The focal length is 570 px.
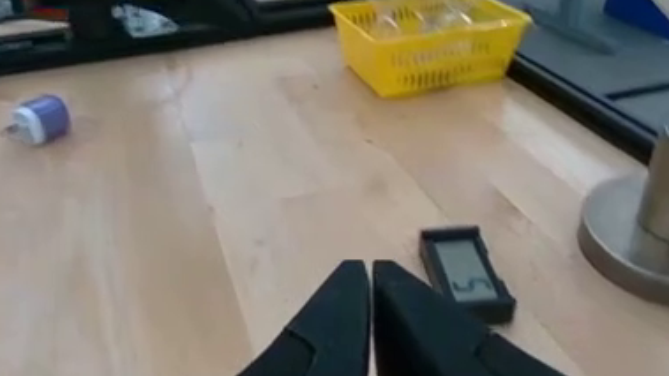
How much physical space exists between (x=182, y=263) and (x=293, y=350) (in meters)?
0.28

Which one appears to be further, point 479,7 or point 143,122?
point 479,7

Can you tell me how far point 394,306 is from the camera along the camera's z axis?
0.09 metres

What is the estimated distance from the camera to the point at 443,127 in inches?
18.19

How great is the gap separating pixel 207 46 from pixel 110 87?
0.411ft

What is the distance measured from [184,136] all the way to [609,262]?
316 mm

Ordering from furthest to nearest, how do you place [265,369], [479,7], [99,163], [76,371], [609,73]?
[609,73] > [479,7] > [99,163] > [76,371] > [265,369]

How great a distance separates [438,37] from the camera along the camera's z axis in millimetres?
487

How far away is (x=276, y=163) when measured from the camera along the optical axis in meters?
0.42

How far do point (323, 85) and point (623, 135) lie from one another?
0.831 feet

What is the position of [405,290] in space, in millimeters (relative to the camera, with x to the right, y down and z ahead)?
(11, 16, 90)

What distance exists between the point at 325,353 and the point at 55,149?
0.44m

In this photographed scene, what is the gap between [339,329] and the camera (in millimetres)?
75

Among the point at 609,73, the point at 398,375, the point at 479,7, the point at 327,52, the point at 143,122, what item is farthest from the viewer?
the point at 609,73

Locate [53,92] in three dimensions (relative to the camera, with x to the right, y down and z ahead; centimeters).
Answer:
(-26.8, -9.1, 53.1)

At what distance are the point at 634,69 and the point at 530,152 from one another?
2.48 meters

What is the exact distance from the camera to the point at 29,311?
301 millimetres

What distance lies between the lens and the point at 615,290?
1.020 ft

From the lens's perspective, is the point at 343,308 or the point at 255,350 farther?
the point at 255,350

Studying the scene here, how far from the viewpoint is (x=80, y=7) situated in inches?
22.39

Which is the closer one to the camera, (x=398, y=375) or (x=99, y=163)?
(x=398, y=375)

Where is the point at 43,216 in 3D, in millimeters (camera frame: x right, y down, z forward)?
(-194, 19, 371)

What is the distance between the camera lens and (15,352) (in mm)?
278
